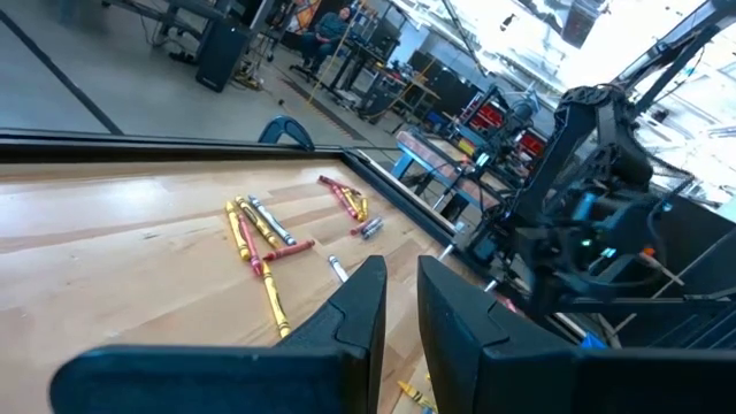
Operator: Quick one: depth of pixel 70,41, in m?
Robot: about 2.49 m
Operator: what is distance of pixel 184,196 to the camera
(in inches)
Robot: about 16 in
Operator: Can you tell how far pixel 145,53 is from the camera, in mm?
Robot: about 3072 mm
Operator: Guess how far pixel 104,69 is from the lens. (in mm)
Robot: about 2433 mm
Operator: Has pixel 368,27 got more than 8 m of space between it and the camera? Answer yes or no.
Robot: no
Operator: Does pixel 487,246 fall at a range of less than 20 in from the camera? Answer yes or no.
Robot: no
